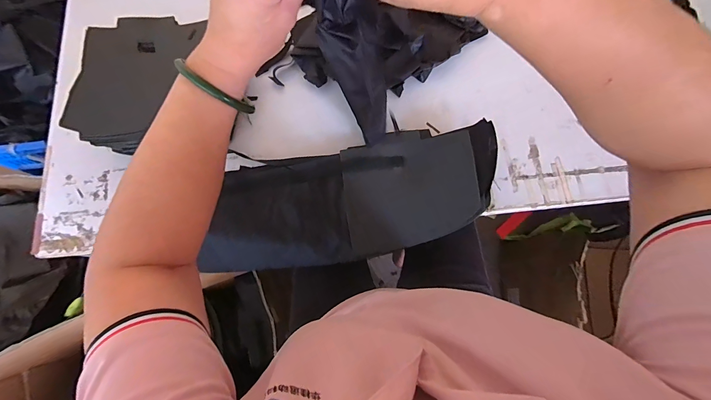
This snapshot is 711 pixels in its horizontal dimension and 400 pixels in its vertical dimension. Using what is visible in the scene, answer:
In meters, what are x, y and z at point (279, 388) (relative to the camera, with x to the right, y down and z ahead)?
(-0.056, 0.139, 0.240)

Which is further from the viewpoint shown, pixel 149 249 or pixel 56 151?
pixel 56 151

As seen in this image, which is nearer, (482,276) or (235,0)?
(235,0)

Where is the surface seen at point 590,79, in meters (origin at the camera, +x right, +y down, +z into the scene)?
(0.152, -0.078, 0.211)

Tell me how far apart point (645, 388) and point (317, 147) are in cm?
49.7

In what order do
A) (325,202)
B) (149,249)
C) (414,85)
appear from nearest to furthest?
(149,249) → (325,202) → (414,85)

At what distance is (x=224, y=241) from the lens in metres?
0.540

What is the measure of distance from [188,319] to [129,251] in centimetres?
7.3

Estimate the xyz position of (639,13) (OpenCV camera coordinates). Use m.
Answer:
(0.162, -0.106, 0.186)

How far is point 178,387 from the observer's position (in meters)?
0.211

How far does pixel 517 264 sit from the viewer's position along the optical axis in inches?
42.95

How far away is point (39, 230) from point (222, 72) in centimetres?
54.8

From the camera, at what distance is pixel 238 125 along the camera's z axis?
586 mm

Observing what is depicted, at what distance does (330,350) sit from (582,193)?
50.7 centimetres

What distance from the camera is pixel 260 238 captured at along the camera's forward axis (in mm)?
549

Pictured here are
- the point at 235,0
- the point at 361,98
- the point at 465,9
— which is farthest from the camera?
the point at 361,98

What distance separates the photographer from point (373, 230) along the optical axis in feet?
1.767

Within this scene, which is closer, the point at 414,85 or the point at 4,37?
the point at 414,85

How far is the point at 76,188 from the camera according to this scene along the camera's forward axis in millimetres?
576

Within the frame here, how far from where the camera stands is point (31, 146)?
76.2 cm

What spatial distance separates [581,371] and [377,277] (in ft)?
3.513

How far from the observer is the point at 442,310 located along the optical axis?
32.6 centimetres

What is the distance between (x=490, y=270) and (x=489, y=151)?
0.866 m
